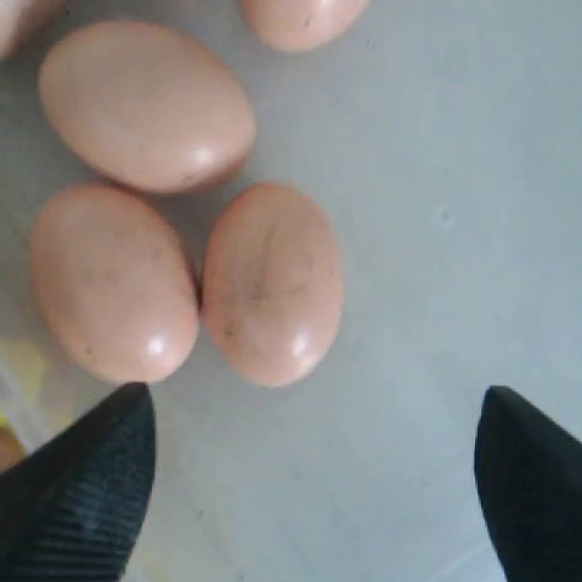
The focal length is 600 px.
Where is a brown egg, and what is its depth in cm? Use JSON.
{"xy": [139, 97], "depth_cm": 14.9}
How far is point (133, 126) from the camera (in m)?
0.151
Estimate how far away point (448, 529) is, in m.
0.219
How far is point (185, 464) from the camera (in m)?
0.200
